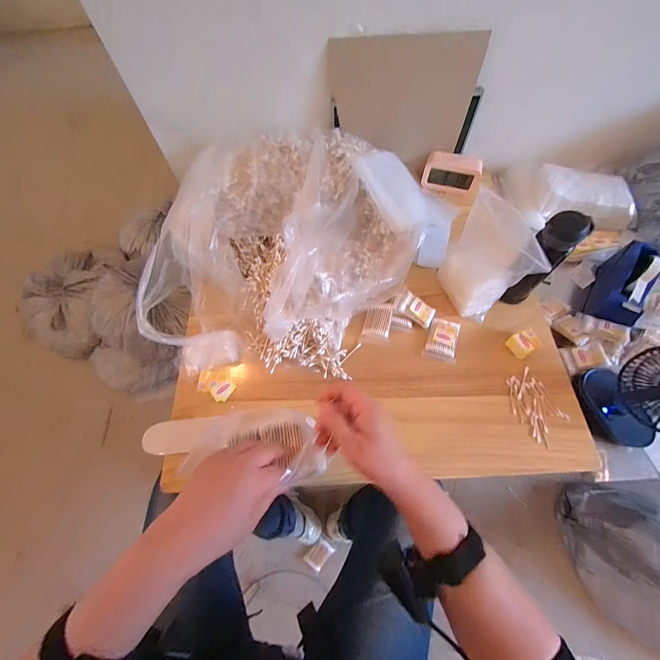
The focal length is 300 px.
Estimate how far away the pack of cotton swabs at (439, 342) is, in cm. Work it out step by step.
Opposite edges: (447, 320), (437, 359)
True span ≈ 8.3 cm
Apparent span = √((447 − 437)² + (359 − 320)²) = 40 px
Depth = focal length × true span ÷ apparent span = 300 × 8.3 ÷ 40 = 62.2 cm
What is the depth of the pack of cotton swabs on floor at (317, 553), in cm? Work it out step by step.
Opposite edges: (328, 540), (308, 566)
True span ≈ 9.8 cm
Apparent span = √((328 − 308)² + (566 − 540)²) = 33 px
Depth = focal length × true span ÷ apparent span = 300 × 9.8 ÷ 33 = 89.1 cm
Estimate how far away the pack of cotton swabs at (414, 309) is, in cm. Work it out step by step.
Opposite edges: (395, 298), (433, 318)
True span ≈ 9.1 cm
Apparent span = √((433 − 395)² + (318 − 298)²) = 43 px
Depth = focal length × true span ÷ apparent span = 300 × 9.1 ÷ 43 = 63.5 cm
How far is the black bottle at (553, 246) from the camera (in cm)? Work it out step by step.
Opposite edges: (498, 300), (585, 214)
True span ≈ 23.0 cm
Apparent span = √((585 − 498)² + (300 − 214)²) = 122 px
Depth = focal length × true span ÷ apparent span = 300 × 23.0 ÷ 122 = 56.6 cm
